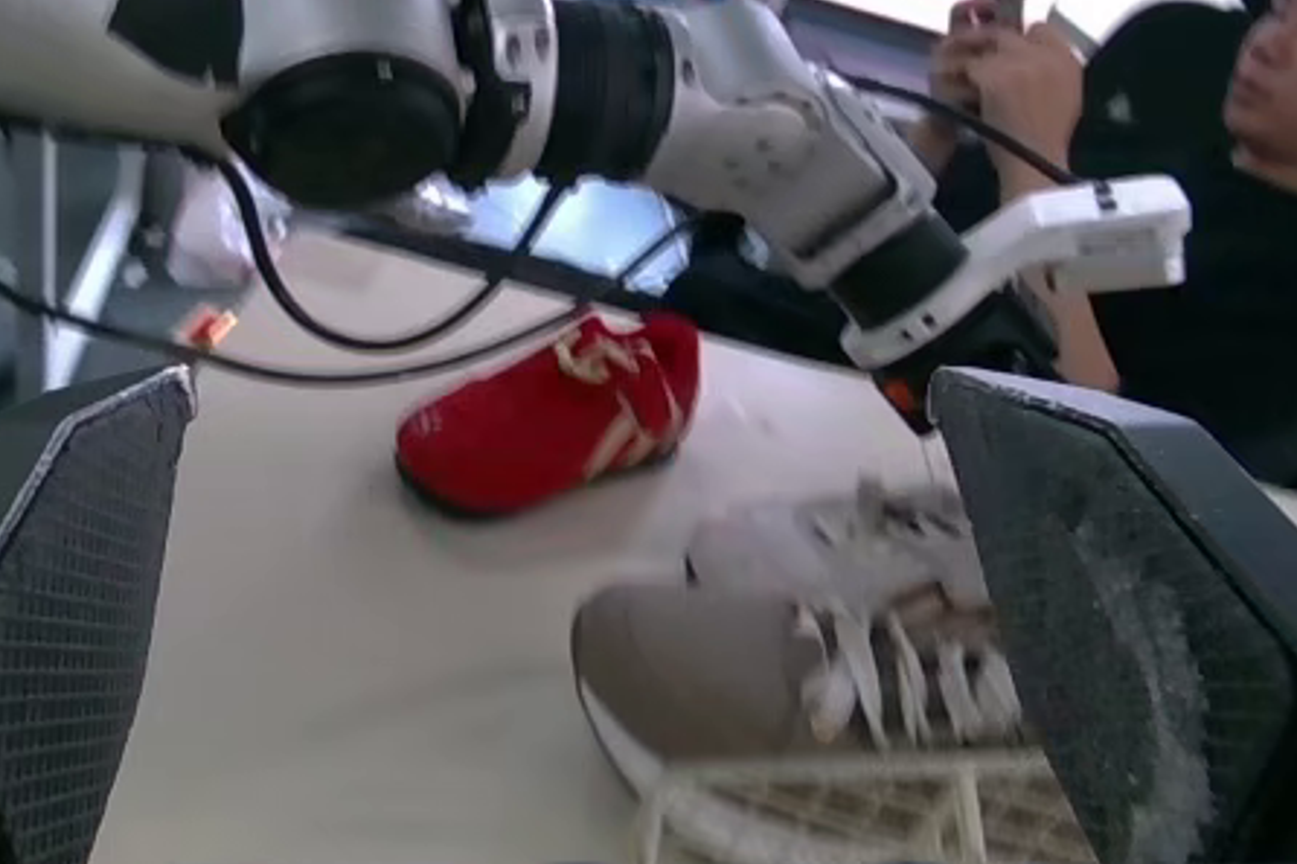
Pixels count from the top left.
(1) Can you estimate how wide the red shoe actually is? [mm] No need to be exact.
Solution: 67
